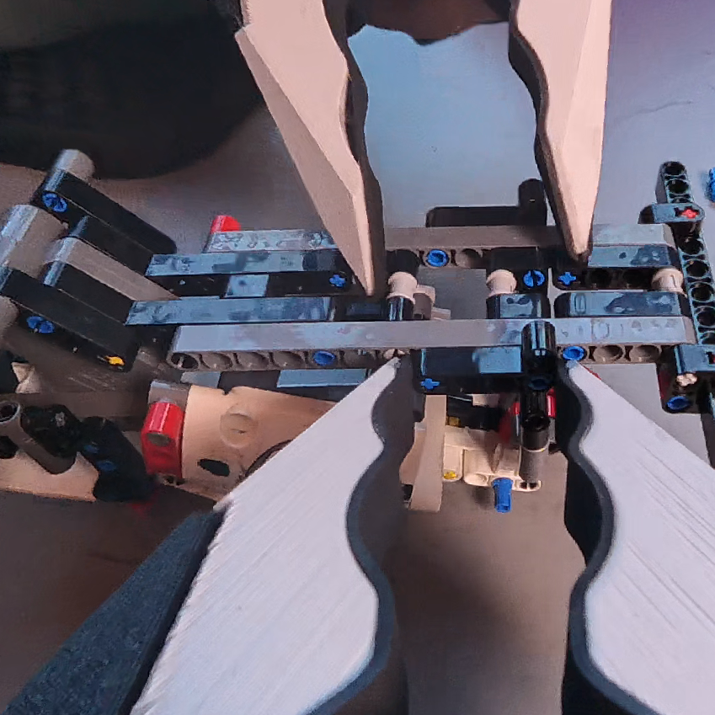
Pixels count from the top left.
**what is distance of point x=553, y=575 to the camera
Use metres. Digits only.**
0.179

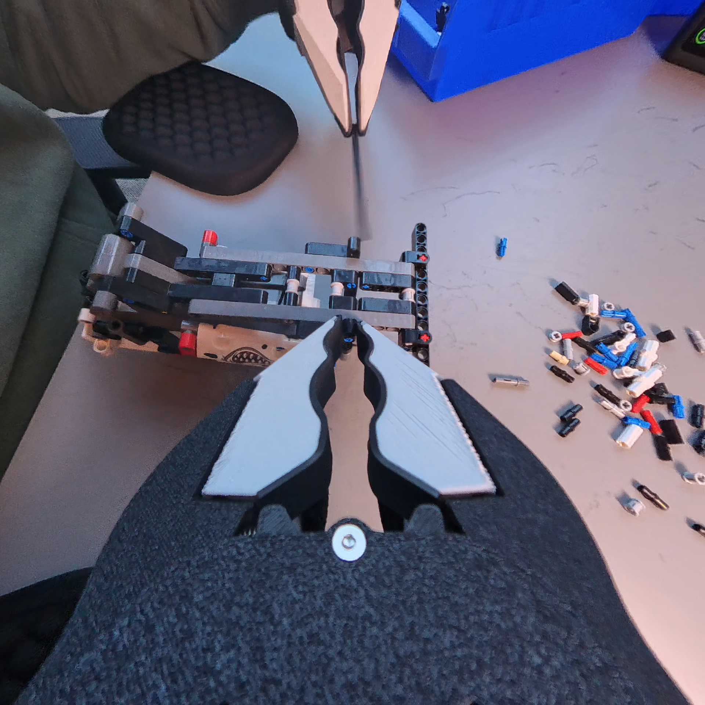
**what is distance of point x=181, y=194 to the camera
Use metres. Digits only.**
0.269

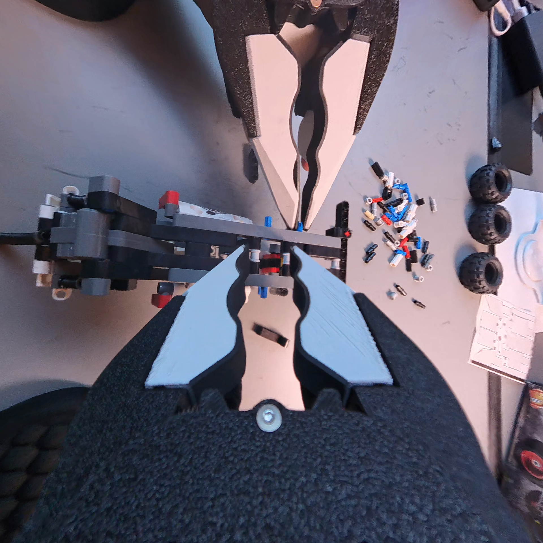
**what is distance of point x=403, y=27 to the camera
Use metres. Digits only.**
0.294

